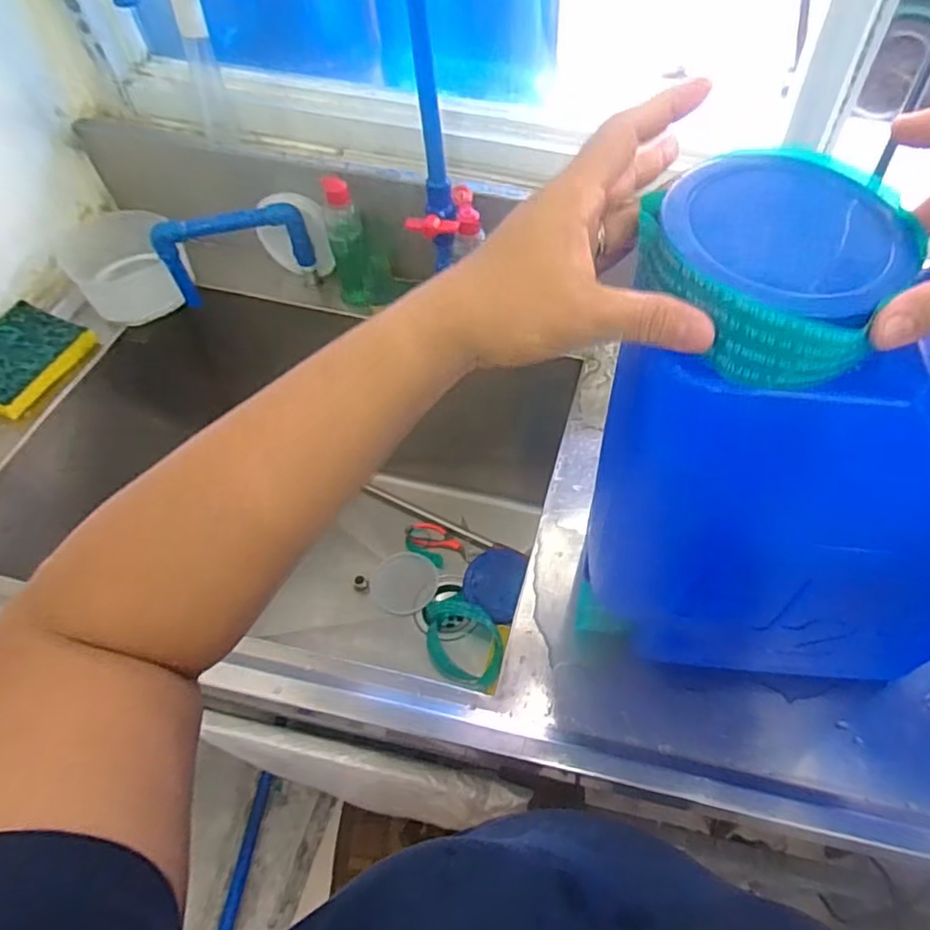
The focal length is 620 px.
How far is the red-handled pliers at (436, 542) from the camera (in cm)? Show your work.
Opposite edges: (406, 528), (467, 562)
Real size parallel to the image plane: about 12.6 cm
Size in pixels = sqrt((467 - 406)^2 + (562 - 528)^2) = 70 px
Depth = focal length * real size / size in pixels = 620 * 12.6 / 70 = 111.6 cm
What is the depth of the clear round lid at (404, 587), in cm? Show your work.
Opposite edges: (369, 583), (438, 583)
Real size parallel to the image plane: about 11.7 cm
Size in pixels = 438 - 369 = 69 px
Depth = focal length * real size / size in pixels = 620 * 11.7 / 69 = 105.1 cm
